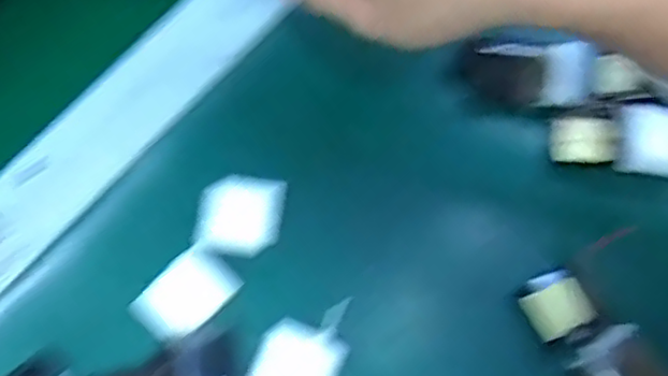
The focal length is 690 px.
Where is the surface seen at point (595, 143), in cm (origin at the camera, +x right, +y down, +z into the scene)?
(14.6, -2.5, 38.3)

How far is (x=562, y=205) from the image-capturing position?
386mm

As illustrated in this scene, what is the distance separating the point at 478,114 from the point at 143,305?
210 mm

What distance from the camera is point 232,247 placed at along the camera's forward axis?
35.7 cm

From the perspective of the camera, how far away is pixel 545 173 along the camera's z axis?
0.388 metres

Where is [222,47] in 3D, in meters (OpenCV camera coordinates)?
(-0.062, -0.078, 0.380)

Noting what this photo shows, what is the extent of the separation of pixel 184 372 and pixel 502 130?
21.6 cm

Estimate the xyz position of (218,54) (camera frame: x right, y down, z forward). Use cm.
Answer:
(-6.4, -7.4, 38.1)

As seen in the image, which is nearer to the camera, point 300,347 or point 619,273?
point 300,347

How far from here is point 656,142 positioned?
1.245 ft

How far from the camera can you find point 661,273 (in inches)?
14.89

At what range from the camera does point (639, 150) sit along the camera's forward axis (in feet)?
1.249

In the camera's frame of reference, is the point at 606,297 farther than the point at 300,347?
Yes

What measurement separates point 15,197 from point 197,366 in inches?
5.51

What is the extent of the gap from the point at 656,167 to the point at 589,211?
4.4 centimetres

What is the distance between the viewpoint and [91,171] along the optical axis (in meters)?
0.379

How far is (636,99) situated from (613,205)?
0.201 ft

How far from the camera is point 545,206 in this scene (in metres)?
0.389

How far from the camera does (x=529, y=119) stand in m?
0.386

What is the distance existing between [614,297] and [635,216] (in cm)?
4.6
